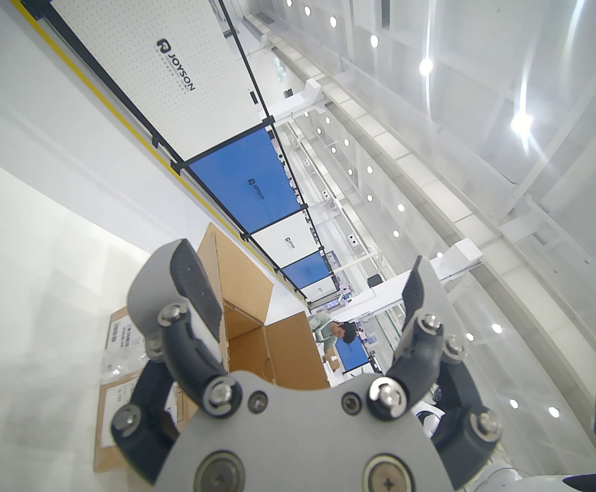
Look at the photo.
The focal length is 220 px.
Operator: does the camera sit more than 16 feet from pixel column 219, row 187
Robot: no
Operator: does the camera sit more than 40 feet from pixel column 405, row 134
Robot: no
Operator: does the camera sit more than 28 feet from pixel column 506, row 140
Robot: no
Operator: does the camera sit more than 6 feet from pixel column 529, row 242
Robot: yes
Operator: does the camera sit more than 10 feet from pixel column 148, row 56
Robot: no
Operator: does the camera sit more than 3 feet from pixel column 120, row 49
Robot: yes
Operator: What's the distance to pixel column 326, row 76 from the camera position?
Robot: 23.5 feet
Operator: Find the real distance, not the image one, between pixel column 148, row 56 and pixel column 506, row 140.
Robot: 17.6 feet
